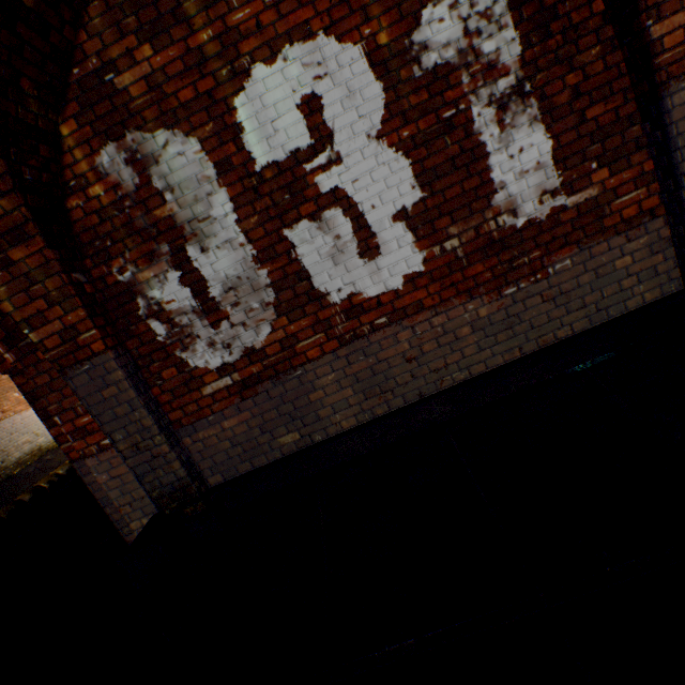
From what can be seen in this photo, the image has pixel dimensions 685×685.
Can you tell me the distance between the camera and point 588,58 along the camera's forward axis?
2527mm

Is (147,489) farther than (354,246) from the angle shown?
Yes

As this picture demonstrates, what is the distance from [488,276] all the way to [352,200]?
1292 millimetres

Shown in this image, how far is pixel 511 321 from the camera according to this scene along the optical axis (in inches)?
117

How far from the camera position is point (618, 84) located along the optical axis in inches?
101

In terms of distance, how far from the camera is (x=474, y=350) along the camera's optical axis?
3020 mm

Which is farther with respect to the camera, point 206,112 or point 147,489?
point 147,489

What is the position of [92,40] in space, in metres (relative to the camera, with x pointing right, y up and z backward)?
(-1.82, 2.20, -2.49)

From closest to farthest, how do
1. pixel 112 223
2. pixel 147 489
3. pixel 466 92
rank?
1. pixel 466 92
2. pixel 112 223
3. pixel 147 489

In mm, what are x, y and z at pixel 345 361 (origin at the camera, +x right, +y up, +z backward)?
(24, -166, -3037)

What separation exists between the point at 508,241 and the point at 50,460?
50.2 ft

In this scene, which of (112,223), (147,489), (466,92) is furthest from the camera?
(147,489)

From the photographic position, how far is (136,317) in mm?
2945

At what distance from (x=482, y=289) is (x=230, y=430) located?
8.45 feet

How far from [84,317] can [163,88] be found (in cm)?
185

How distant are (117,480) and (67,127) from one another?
2.97 metres

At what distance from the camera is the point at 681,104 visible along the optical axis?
95.0 inches

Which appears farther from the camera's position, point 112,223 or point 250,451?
point 250,451

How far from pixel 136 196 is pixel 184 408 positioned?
1.82 m

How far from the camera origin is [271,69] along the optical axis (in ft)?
8.32

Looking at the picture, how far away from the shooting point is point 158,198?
2.73 m

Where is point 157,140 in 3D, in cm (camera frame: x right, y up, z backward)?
(-142, 156, -264)

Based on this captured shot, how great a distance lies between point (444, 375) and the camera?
3068mm
